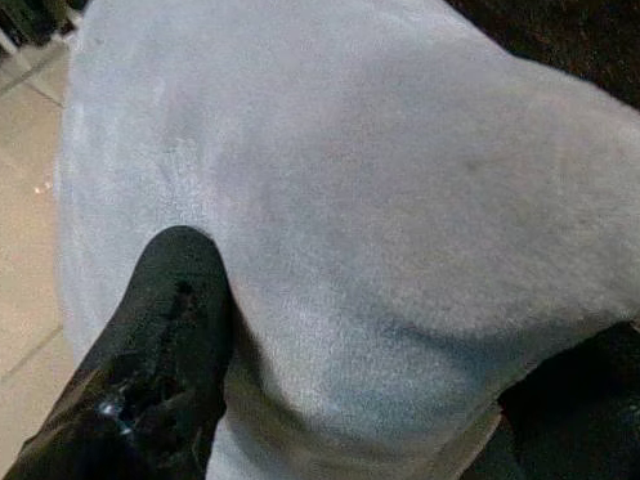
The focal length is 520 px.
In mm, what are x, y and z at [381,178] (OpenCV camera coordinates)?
(7, -7, 61)

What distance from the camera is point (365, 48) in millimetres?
73

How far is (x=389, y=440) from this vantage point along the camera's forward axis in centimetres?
7.6

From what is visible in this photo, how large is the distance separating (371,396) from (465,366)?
14 millimetres

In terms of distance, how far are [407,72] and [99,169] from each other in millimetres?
89

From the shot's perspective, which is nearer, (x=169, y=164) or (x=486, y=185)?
(x=486, y=185)

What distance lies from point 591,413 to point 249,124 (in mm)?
61

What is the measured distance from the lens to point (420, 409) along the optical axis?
6.8 cm

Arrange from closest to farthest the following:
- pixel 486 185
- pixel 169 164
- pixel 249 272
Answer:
pixel 486 185 → pixel 249 272 → pixel 169 164

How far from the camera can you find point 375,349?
0.209 feet

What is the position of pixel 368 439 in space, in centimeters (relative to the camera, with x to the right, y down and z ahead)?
(0.7, 2.9, 7.6)

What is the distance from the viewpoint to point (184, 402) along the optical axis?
0.064 m

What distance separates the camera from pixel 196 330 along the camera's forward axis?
0.070 m

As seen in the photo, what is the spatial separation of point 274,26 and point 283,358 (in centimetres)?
5.6

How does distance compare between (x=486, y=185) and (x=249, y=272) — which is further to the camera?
(x=249, y=272)

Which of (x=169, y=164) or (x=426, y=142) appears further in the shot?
(x=169, y=164)

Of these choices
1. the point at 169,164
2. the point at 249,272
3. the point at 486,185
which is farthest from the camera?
the point at 169,164

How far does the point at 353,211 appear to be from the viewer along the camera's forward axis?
0.063 m

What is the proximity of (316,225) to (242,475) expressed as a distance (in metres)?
0.063

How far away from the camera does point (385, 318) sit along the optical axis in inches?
2.41

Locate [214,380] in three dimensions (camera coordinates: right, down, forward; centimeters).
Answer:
(-1.4, 1.8, 7.0)

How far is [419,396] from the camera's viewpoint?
66 mm
